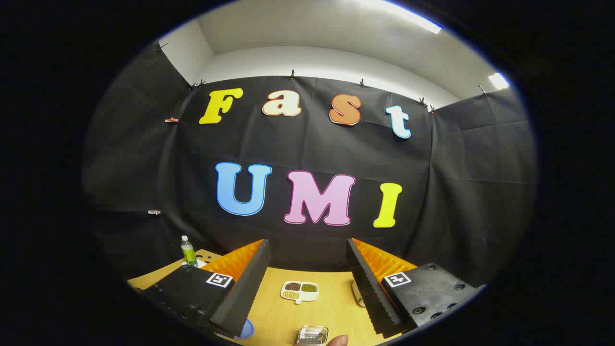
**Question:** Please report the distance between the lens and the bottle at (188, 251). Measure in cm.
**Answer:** Roughly 48.7 cm from the viewpoint.

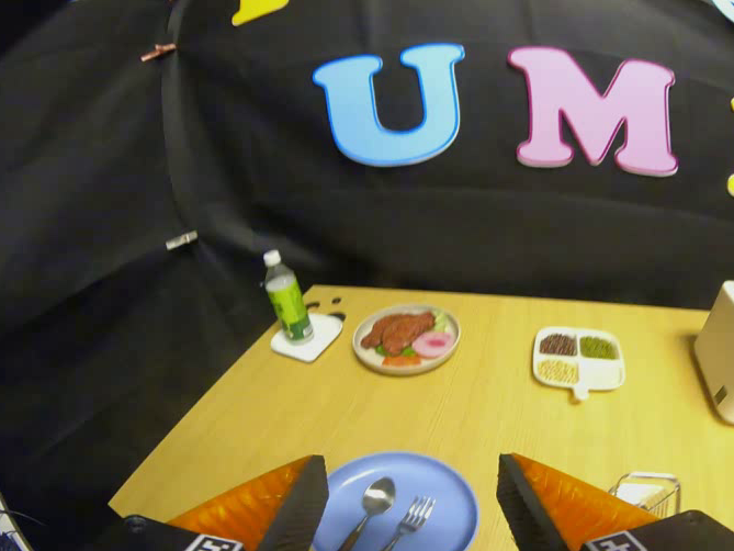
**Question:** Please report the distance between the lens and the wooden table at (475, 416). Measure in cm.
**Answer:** Roughly 46.5 cm from the viewpoint.

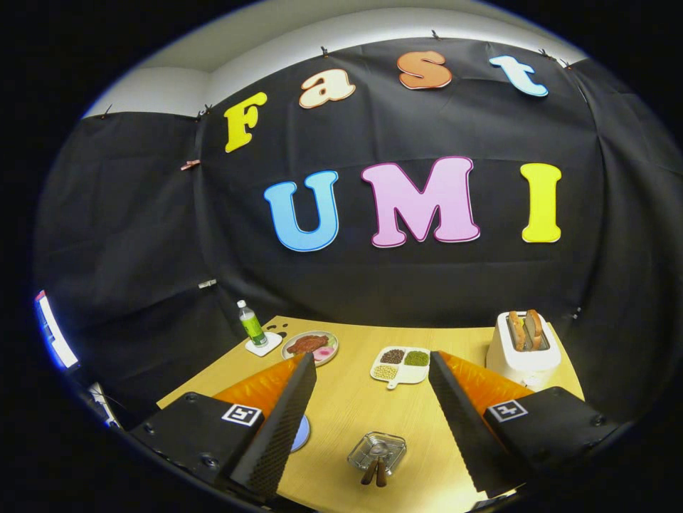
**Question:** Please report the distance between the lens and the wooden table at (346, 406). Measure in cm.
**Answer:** Roughly 45.9 cm from the viewpoint.

